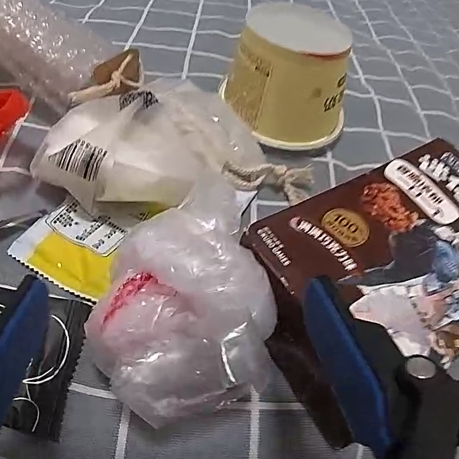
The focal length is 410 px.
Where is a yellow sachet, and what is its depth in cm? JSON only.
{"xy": [70, 250], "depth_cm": 18.4}
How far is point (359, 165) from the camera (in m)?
0.246
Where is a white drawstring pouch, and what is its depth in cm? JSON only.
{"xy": [130, 157], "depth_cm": 18.9}
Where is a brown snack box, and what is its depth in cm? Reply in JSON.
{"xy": [404, 250], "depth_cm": 14.5}
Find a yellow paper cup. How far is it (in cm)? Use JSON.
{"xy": [287, 76], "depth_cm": 21.4}
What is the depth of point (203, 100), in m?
0.228
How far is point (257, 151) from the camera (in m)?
0.226
